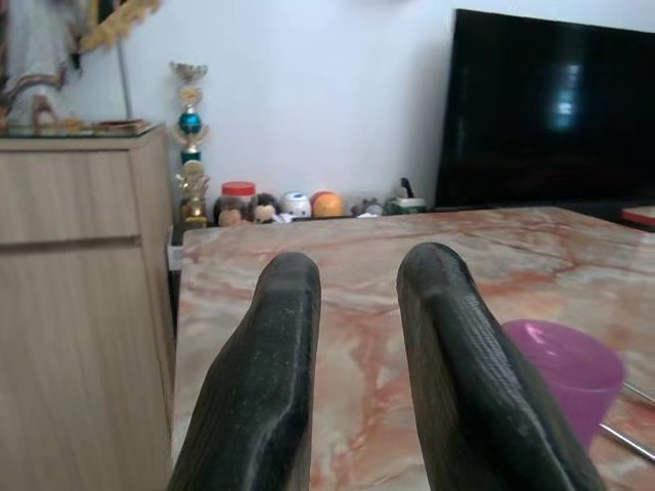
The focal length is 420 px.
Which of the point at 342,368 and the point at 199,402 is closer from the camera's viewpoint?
the point at 199,402

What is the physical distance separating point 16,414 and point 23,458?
10.6 cm

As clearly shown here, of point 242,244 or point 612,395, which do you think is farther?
point 242,244

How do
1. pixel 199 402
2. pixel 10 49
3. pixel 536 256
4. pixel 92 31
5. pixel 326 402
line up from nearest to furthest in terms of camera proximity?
pixel 199 402 → pixel 326 402 → pixel 536 256 → pixel 10 49 → pixel 92 31

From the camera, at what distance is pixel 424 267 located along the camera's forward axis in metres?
0.093

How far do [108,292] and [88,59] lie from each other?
2.374ft

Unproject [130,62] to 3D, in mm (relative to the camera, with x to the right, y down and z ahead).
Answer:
(-563, -497, 1131)

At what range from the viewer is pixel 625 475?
0.873 feet

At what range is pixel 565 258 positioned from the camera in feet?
2.150

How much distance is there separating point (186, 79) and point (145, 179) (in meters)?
0.544

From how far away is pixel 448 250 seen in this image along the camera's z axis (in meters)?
0.100

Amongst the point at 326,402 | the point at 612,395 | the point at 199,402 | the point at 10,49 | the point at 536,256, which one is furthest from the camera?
the point at 10,49

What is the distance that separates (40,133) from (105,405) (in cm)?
53.3

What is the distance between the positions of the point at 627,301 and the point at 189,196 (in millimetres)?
1052

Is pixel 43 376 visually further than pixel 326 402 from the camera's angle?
Yes

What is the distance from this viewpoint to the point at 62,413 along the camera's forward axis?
803mm

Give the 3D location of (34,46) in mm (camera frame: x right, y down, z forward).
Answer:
(-634, -414, 865)

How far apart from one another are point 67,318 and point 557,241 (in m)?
0.905

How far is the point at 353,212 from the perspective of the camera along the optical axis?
142.9 centimetres

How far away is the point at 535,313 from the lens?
1.550 feet

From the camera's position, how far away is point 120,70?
3.686 ft

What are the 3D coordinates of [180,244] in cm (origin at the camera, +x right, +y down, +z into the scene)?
(-34.7, 0.6, 93.2)

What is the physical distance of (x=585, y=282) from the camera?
56.3 cm
